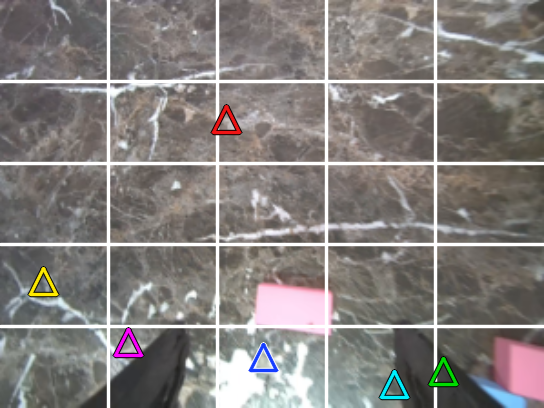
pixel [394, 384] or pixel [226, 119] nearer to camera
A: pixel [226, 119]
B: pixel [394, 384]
B: pixel [394, 384]
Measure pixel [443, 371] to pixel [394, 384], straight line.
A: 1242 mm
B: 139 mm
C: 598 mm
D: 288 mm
B: 139 mm
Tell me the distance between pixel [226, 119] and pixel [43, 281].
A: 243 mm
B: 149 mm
A: 243 mm
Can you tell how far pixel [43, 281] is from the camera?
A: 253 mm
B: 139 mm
A: 253 mm
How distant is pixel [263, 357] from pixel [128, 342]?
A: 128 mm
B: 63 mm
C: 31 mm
A: 128 mm
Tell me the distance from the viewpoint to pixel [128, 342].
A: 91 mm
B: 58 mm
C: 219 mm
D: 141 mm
C: 219 mm
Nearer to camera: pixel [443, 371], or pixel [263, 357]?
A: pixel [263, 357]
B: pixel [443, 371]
B: pixel [443, 371]
